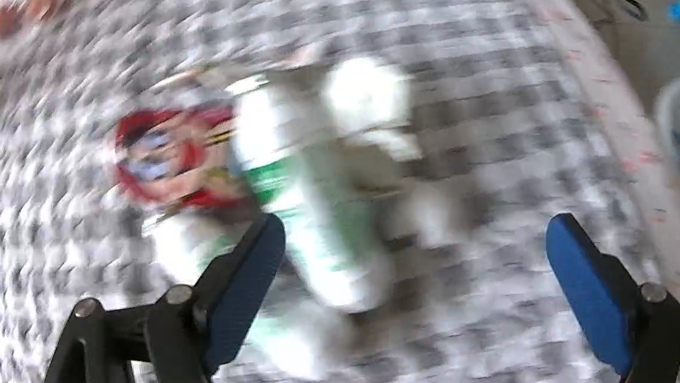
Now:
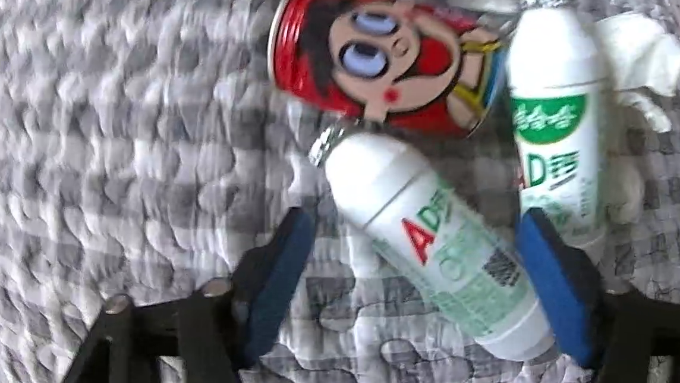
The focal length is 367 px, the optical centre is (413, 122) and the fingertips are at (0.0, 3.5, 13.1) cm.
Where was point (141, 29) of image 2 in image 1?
[58, 166]
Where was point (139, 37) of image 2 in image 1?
[58, 172]
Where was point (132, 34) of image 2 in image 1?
[54, 171]
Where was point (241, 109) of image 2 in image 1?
[118, 212]
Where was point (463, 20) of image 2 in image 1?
[222, 114]
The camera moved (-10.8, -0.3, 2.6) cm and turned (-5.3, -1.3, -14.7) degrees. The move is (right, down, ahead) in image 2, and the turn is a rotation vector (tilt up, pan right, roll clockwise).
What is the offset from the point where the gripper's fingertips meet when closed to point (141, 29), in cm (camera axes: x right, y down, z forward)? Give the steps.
Same point in image 1: (58, 166)
Lens distortion: too large to triangulate
Depth by eye ≈ 14.3 cm
Right of the camera ≈ -13.8 cm
Down from the camera ≈ -4.7 cm
Offset = (right, down, depth) − fingertips = (-13.8, -4.7, 14.3) − (0.0, 3.5, 13.1) = (-13.8, -8.2, 1.2) cm
Between the fingers? no
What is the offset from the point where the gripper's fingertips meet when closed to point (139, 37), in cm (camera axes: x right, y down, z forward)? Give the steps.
Same point in image 1: (58, 172)
Lens distortion: too large to triangulate
Depth by eye ≈ 14.2 cm
Right of the camera ≈ -13.7 cm
Down from the camera ≈ -4.2 cm
Offset = (right, down, depth) − fingertips = (-13.7, -4.2, 14.2) − (0.0, 3.5, 13.1) = (-13.7, -7.7, 1.1) cm
Between the fingers? no
